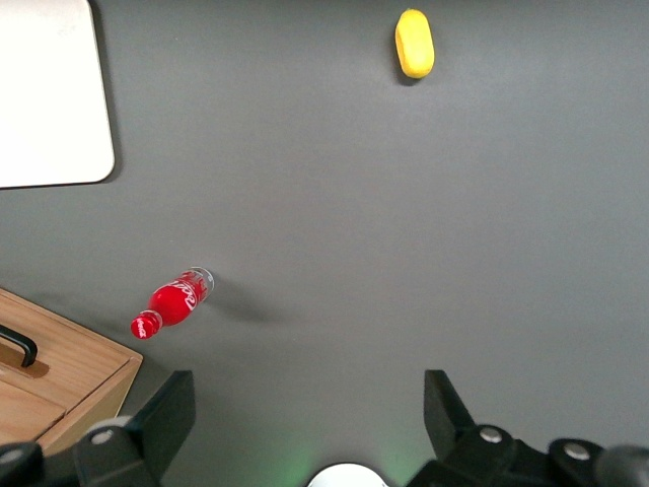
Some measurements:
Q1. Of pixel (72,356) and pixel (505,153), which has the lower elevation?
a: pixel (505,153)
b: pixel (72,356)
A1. a: pixel (505,153)

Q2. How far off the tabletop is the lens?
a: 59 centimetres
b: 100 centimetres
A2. a: 59 centimetres

